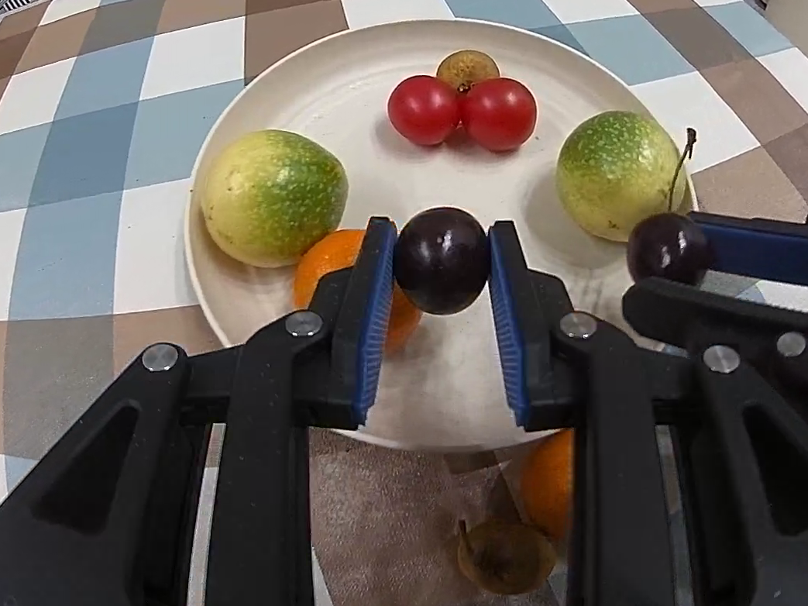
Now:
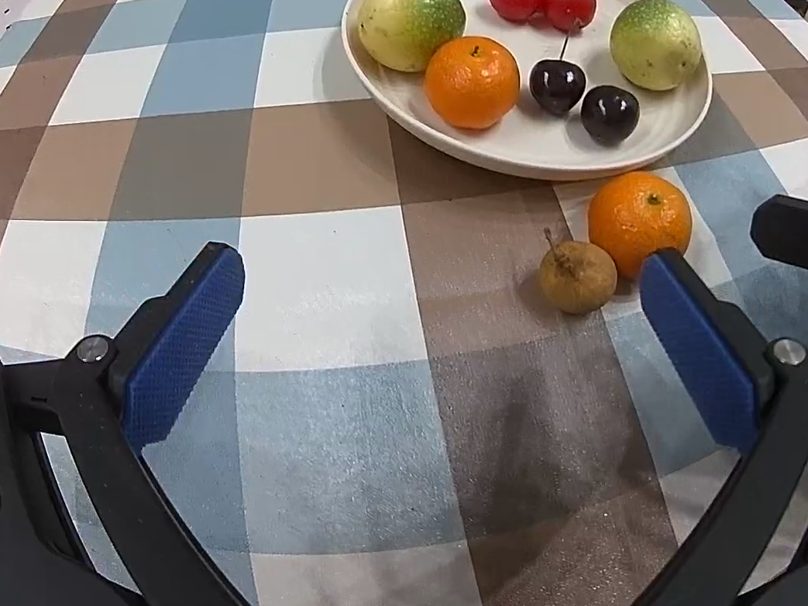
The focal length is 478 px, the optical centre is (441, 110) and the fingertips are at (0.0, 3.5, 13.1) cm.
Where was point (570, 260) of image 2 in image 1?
[492, 560]
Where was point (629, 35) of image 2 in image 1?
[583, 184]
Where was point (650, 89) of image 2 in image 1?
[614, 241]
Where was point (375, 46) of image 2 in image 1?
[226, 247]
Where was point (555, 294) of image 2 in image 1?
[477, 582]
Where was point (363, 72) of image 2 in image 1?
[221, 273]
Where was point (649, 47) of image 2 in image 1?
[612, 203]
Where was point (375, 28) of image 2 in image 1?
[217, 231]
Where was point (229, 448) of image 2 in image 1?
out of view
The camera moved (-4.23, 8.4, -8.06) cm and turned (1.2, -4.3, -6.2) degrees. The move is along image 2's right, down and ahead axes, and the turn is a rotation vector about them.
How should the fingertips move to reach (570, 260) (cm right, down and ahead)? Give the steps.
Match in image 1: (492, 560)
Lens distortion: too large to triangulate
Estimated depth ≈ 17.3 cm
Right of the camera ≈ 5.0 cm
Down from the camera ≈ 5.8 cm
Offset = (right, down, depth) - fingertips = (5.0, 5.8, 17.3) - (0.0, 3.5, 13.1) = (5.0, 2.3, 4.2) cm
Between the fingers? no
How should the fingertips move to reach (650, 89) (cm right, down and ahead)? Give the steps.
Match in image 1: (614, 241)
Lens distortion: significant, but it mostly cancels in the depth
Corrected for the turn = (614, 241) rotated by (-1.2, 4.3, 6.2) degrees = (641, 277)
Disparity in y = 277 - 89 = 188 px
Pixels from centre = 277 - 110 = 167 px
Depth = (focal length · move down - pixels from centre · move ahead) / disparity = (478 · 8.4 - 167 · (-8.06)) / 188 = (4015.2 - (-1346.02)) / 188 = 5361.22 / 188 = 28.5 cm
Right of the camera ≈ 13.4 cm
Down from the camera ≈ -1.3 cm
Offset = (right, down, depth) - fingertips = (13.4, -1.3, 28.5) - (0.0, 3.5, 13.1) = (13.4, -4.8, 15.4) cm
Between the fingers? no
